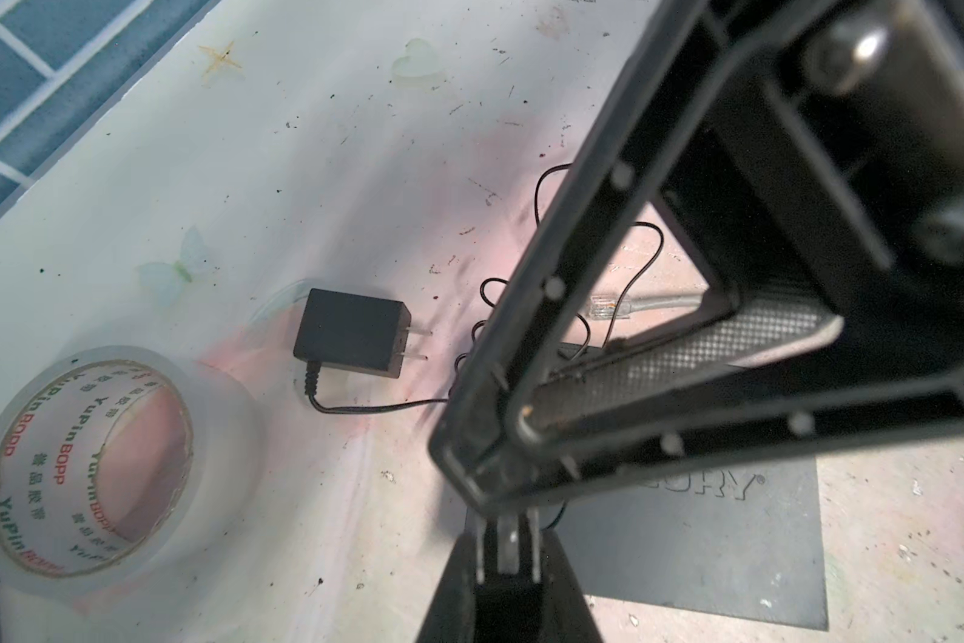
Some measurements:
For the next grasp on the black power adapter, shift left or shift right? Answer: left
What's the forward offset of the black power adapter from the fingertips along the tool axis? Answer: approximately 11.8 cm
How far must the end effector move forward until its tips are level with the tape roll? Answer: approximately 9.7 cm
Where does the tape roll sit, left or right, with respect to the gripper? Answer: left
